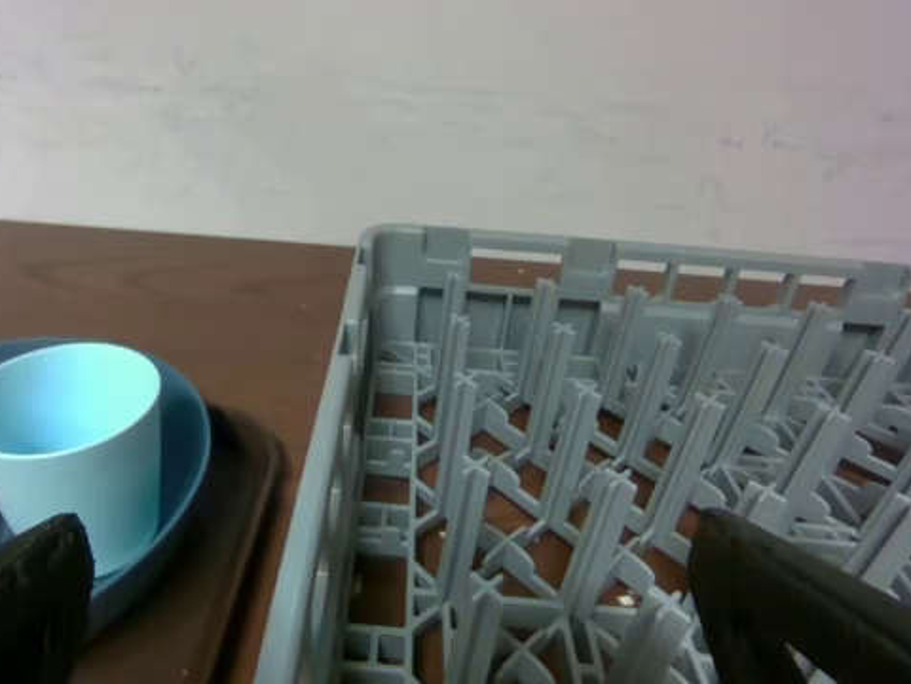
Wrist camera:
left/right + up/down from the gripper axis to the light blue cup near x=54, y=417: Left: 0.147 metres, down: 0.076 metres.
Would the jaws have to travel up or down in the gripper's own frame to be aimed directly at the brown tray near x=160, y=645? Down.
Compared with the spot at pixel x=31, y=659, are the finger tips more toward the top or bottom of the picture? Top.
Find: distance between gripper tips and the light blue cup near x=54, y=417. Approx. 0.235 metres.
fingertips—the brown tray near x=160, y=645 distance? Approx. 0.195 metres.
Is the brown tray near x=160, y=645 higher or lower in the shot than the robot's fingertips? Lower.
